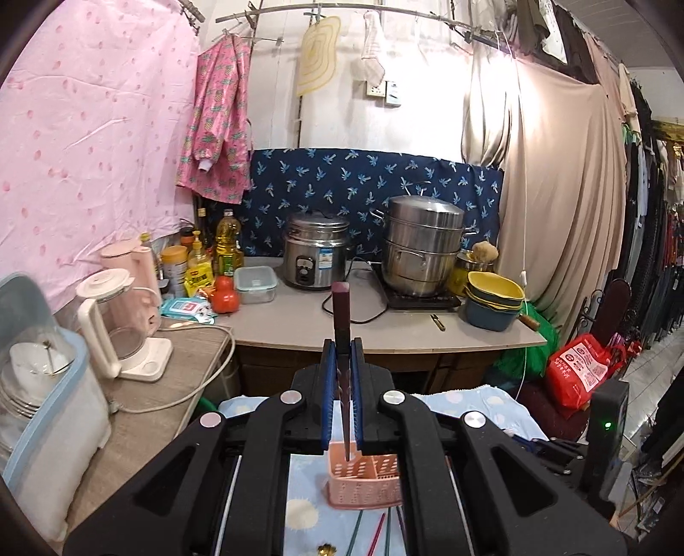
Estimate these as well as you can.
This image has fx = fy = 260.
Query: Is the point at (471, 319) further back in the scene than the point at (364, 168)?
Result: no
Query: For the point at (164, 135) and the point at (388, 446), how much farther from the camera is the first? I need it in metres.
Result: 0.654 meters
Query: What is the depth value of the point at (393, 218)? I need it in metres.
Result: 0.855 meters
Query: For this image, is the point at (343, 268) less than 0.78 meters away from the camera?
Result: no
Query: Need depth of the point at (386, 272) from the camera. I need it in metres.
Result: 0.940 meters
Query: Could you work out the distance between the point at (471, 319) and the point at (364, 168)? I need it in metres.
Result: 0.746 meters
